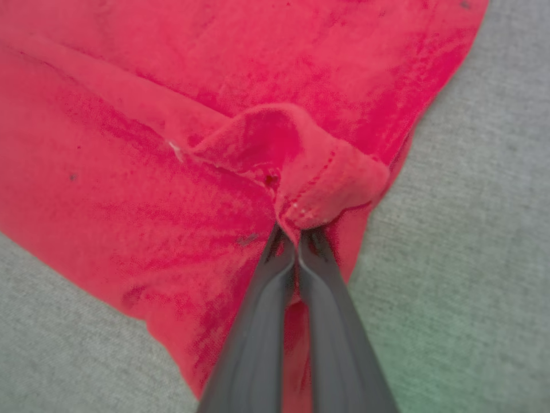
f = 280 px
[request] i need the depth for point <474, 80>
Roughly is fine.
[reply] about 4in
[request] depth of point <128, 271>
Roughly is fine.
[reply] about 4in
[request] If I'm looking through this camera, how far away is point <192, 90>? Roughly is fine.
[reply] about 5in
[request] From this vantage point, how far off is point <301, 222>? Roughly is fine.
[reply] about 3in
[request] Range to point <216, 274>? Roughly is fine.
[reply] about 4in
[request] i need the depth for point <432, 38>
Roughly is fine.
[reply] about 4in
[request] Estimate how far from the lens point <479, 100> is. Roughly is fine.
[reply] about 4in
[request] How long would a straight line from point <474, 80> to point <216, 274> be? Roughly is fine.
[reply] about 5in
